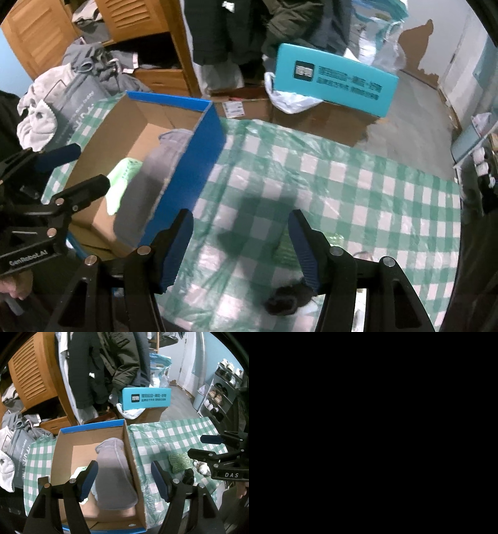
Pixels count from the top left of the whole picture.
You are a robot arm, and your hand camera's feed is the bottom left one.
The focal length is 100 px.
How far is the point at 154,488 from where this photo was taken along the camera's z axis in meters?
0.261

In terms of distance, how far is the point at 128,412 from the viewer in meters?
0.556

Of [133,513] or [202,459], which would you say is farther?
[133,513]

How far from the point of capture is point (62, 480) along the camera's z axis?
233 mm

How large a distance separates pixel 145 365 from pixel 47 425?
928mm

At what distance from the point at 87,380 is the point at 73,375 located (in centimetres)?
9.5

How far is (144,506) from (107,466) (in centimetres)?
13.4

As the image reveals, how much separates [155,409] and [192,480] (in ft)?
1.694

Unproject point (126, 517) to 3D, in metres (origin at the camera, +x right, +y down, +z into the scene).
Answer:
(0.007, 0.248, 0.213)

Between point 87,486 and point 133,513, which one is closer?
point 87,486

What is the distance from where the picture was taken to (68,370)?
37.8cm

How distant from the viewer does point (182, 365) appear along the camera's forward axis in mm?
1170

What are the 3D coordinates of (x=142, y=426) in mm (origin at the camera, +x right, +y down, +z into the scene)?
(78, -44, 403)

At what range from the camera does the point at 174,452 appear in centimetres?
35.5

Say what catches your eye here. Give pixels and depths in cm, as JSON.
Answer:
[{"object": "desk", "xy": [179, 432], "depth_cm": 40.6}]

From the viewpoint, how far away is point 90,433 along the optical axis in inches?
12.33

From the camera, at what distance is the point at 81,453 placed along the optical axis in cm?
34.3

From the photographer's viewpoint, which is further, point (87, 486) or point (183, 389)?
point (183, 389)
